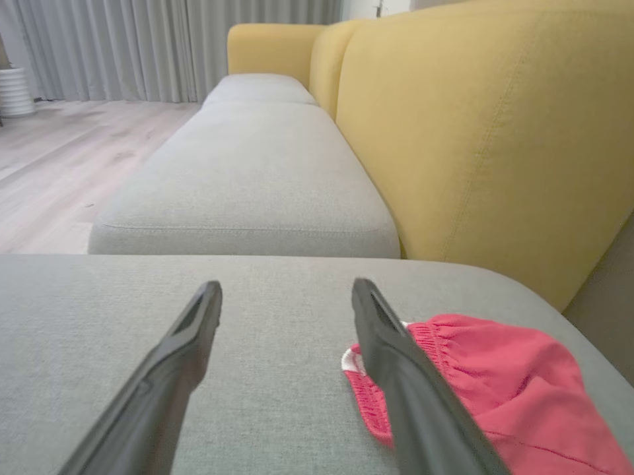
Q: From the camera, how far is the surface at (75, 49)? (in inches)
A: 118.8 in
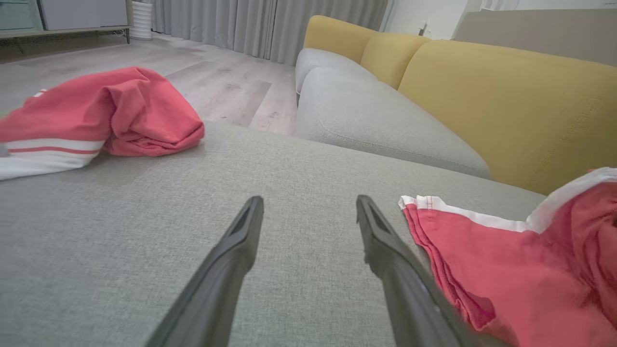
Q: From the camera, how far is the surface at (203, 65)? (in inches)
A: 86.6 in
